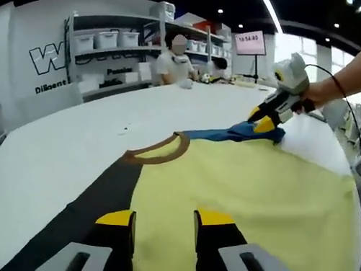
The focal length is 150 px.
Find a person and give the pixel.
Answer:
(176, 61)

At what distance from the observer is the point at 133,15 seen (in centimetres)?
174.4

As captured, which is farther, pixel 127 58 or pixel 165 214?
pixel 127 58

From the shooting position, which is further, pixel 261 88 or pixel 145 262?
pixel 261 88

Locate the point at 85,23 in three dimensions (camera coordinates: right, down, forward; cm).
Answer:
(-132.7, -169.9, 146.4)

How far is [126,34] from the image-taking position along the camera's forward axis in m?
1.790

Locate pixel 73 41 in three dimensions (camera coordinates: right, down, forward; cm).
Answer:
(-123.4, -116.4, 122.9)

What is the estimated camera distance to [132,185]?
7.73 inches

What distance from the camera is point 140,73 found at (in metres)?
2.239

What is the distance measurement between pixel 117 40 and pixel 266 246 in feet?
8.314

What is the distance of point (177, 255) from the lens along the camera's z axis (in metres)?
0.108

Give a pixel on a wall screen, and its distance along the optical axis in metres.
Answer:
[250,42], 1.733 metres

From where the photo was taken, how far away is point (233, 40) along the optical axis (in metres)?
4.487

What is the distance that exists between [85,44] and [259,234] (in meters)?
2.234

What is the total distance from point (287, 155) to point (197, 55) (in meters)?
3.859

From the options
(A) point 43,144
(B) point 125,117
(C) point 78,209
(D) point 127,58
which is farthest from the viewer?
(D) point 127,58

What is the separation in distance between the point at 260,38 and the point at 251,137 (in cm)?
199.3

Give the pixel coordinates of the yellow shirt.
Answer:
[248, 195]

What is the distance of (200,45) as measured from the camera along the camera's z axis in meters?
3.119

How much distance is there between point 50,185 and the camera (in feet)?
0.582
